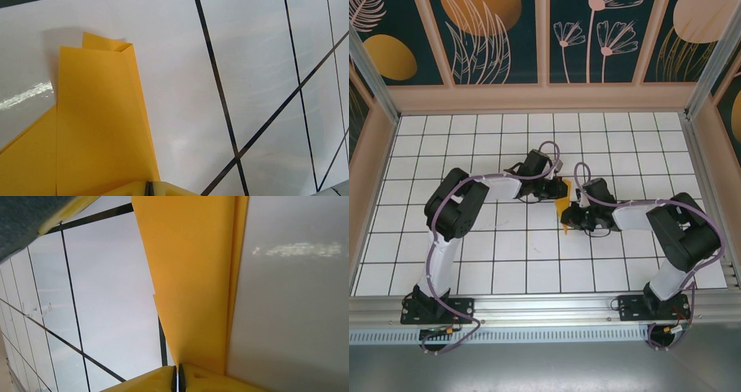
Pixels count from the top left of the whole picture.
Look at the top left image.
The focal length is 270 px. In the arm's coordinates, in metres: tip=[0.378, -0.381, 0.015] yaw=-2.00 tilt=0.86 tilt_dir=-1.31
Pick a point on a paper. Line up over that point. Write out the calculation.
Paper: pixel (99, 128)
Going straight down, the gripper lands at: (138, 189)
Gap right in the image ~ -0.019 m
Gap up in the image ~ 0.024 m
Image right, in the arm's axes = (cos(yaw), sin(yaw)) = (cos(-2.00), sin(-2.00)) = (-0.416, -0.909)
Image up, in the arm's axes = (-sin(yaw), cos(yaw)) = (0.909, -0.416)
Move = gap right * image right + gap up * image up = -0.019 * (-0.416, -0.909) + 0.024 * (0.909, -0.416) = (0.030, 0.007) m
Goal = tip + move = (0.378, -0.381) + (0.030, 0.007) = (0.408, -0.374) m
Distance to move = sqrt(0.030**2 + 0.007**2) = 0.031 m
Lined up already (within 0.02 m)? 0.031 >= 0.02, so no
